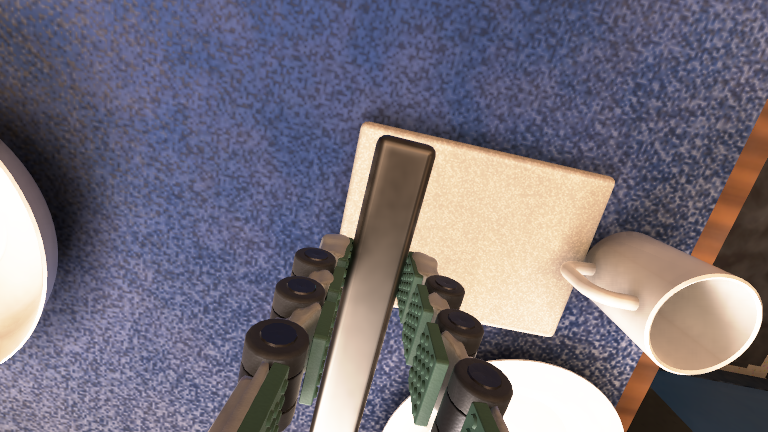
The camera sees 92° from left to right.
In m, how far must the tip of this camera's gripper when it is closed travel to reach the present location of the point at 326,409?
0.076

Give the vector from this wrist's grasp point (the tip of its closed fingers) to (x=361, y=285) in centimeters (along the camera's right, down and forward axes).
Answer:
(-0.6, 0.1, 1.2)

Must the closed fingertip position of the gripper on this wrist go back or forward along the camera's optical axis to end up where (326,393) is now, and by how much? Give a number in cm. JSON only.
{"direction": "forward", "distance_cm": 2.9}

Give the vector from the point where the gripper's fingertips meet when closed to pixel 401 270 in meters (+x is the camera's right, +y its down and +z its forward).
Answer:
(0.011, -0.005, 0.012)

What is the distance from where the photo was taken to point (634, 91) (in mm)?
302

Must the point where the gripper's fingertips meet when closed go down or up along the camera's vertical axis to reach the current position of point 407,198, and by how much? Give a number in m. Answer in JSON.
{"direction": "up", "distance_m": 0.035}

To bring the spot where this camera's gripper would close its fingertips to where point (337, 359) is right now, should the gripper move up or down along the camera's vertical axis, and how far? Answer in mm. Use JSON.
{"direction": "down", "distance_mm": 37}

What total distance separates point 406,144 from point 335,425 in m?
0.139

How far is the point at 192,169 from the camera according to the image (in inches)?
12.51

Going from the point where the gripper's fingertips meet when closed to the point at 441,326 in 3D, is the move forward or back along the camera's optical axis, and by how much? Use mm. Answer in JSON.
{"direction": "back", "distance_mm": 35}

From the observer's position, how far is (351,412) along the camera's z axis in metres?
0.180

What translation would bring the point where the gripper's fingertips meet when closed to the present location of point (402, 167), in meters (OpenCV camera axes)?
(0.011, -0.047, -0.002)

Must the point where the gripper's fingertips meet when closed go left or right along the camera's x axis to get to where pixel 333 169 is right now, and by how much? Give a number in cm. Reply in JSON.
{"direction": "left", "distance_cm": 4.0}

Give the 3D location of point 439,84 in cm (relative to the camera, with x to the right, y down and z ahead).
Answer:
(4.5, -10.6, 30.0)

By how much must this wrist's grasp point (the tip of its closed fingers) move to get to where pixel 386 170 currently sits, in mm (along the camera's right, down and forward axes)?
(5, -46, -2)

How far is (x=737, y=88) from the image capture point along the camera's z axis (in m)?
0.302

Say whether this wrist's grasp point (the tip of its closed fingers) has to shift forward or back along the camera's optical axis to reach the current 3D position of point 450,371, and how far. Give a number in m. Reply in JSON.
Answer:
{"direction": "back", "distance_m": 0.044}

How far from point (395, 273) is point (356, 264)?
17mm

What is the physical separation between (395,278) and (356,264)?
1.8 centimetres

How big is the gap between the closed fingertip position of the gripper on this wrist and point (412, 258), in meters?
0.021
